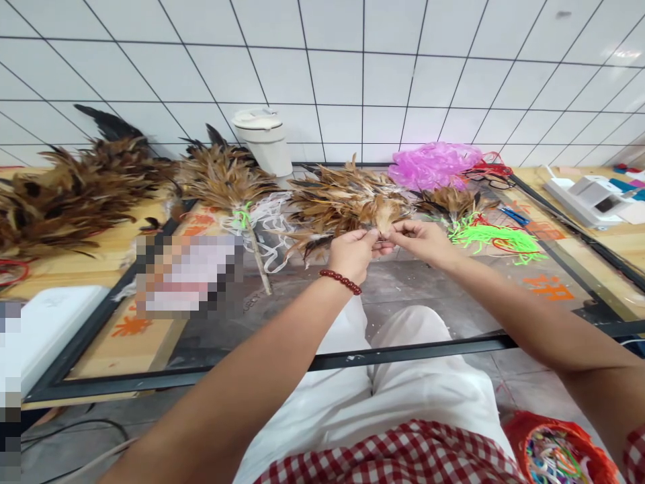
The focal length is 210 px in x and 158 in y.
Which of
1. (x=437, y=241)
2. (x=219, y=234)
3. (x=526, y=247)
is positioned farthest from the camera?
(x=219, y=234)

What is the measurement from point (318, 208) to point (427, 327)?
0.445 m

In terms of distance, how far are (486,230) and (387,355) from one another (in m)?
0.323

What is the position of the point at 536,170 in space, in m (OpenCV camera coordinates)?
(0.646, -0.294, 0.518)

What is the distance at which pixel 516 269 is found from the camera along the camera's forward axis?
1.043 metres

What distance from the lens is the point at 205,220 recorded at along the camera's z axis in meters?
0.468

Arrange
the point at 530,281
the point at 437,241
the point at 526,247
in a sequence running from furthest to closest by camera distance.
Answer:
1. the point at 530,281
2. the point at 526,247
3. the point at 437,241

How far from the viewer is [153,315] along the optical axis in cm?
32.9

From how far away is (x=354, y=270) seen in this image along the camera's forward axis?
0.259 meters

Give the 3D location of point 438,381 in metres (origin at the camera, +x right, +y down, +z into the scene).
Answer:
(0.201, 0.326, 0.332)

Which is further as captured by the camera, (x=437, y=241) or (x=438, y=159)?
(x=438, y=159)

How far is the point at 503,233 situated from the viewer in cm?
33.0

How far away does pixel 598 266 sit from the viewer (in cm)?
27.1

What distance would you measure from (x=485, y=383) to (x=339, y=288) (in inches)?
17.04

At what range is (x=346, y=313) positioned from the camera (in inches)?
17.84

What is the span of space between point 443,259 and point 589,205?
44.2 centimetres

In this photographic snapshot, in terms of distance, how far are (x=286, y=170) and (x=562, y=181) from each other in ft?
2.255

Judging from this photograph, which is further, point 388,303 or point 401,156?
point 388,303

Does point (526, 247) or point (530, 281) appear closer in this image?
point (526, 247)

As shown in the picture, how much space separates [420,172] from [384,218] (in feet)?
0.760

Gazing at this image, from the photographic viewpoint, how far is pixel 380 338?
20.07 inches

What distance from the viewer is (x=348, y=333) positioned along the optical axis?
1.442ft

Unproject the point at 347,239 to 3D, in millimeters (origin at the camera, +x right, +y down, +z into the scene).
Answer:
(36, -5, 299)
